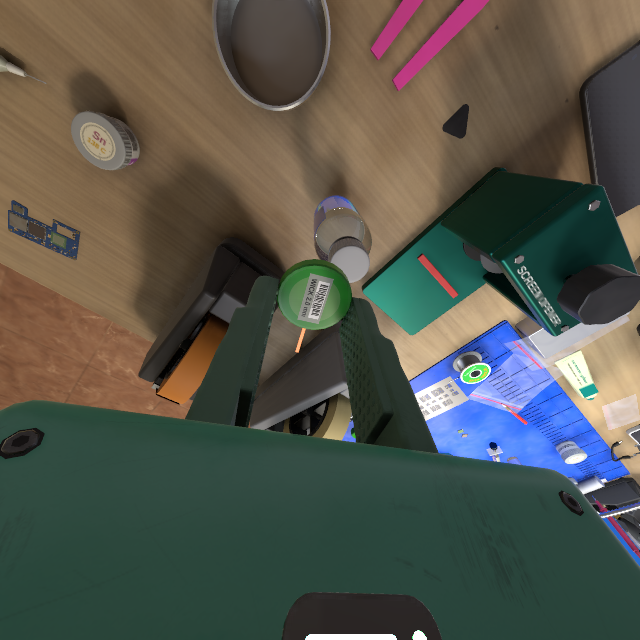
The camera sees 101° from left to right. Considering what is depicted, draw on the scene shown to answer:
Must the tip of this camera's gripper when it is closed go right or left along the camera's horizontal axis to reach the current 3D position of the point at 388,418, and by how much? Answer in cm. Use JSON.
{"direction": "right", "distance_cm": 2.5}

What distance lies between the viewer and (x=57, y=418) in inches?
1.54

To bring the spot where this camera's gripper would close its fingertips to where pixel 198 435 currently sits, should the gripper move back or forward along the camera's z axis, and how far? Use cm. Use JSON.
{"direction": "back", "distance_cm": 10.3}

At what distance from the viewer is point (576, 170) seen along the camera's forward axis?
0.891ft

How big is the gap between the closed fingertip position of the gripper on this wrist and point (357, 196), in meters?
0.18

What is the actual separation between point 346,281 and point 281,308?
3.5cm

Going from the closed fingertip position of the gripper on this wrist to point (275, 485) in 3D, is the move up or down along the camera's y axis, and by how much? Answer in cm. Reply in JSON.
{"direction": "down", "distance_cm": 3.9}

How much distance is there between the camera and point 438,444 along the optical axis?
21.81 inches

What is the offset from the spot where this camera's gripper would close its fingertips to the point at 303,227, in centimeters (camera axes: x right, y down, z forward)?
(-1.4, -9.2, 15.1)

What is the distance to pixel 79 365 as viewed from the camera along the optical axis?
1399 millimetres

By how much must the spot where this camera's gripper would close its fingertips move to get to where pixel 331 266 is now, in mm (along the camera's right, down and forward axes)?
(10, -11, -26)

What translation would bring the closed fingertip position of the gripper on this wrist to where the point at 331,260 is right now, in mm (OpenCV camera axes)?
(13, -26, 31)

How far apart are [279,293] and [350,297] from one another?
34 millimetres

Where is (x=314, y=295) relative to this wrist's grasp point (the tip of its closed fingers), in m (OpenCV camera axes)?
(0.002, 0.002, -0.020)

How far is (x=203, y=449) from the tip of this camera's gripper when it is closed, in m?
0.11

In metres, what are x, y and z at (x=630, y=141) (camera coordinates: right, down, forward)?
(0.300, -0.172, 0.251)

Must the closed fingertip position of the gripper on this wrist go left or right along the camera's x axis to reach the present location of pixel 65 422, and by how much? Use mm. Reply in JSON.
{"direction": "left", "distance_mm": 33}

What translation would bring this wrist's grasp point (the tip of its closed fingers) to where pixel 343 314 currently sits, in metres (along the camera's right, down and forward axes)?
(0.017, 0.011, -0.013)

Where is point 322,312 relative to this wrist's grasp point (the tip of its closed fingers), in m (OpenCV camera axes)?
(0.006, 0.010, -0.014)

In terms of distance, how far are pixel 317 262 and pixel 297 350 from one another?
5.7 cm
